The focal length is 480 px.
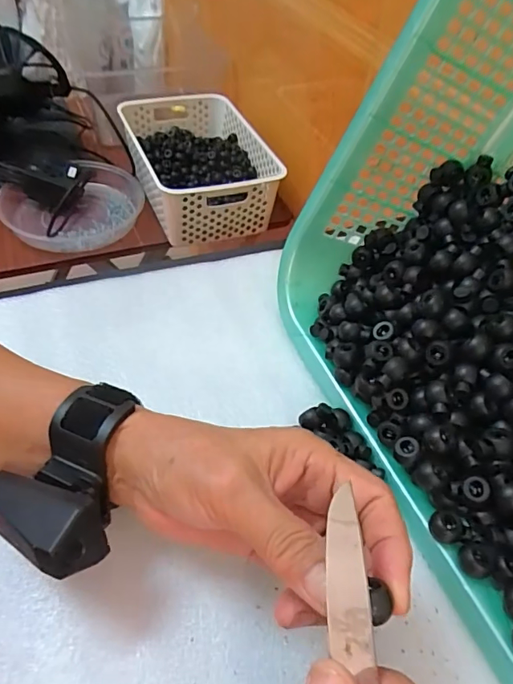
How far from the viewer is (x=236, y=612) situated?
245 millimetres

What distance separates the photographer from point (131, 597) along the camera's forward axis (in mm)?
246

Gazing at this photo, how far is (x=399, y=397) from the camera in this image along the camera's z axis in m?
0.308

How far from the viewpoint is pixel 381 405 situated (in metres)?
0.312

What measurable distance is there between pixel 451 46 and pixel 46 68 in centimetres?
80.8

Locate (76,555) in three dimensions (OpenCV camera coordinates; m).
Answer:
(-0.080, 0.096, 0.206)

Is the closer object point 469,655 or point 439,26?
point 469,655

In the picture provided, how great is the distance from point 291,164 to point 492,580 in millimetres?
1075

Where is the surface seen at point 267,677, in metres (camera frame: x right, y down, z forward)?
(0.006, 0.165, 0.226)

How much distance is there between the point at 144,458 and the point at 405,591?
12.2 cm

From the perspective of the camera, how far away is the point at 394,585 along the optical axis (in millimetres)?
181

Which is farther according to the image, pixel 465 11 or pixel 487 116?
pixel 487 116

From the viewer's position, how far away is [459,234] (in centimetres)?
35.4

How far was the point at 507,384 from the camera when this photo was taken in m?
0.284

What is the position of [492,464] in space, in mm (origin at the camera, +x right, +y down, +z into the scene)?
(133, 70, 275)

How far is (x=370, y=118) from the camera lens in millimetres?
331

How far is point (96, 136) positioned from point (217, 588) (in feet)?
3.410

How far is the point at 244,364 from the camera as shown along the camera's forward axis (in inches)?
14.50

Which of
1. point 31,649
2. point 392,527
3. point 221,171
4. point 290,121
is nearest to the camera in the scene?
point 392,527

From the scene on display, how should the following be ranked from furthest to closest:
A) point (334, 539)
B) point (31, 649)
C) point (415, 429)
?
point (415, 429)
point (31, 649)
point (334, 539)

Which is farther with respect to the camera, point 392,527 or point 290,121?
point 290,121

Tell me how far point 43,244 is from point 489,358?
701 millimetres

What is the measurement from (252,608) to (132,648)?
6.4 centimetres
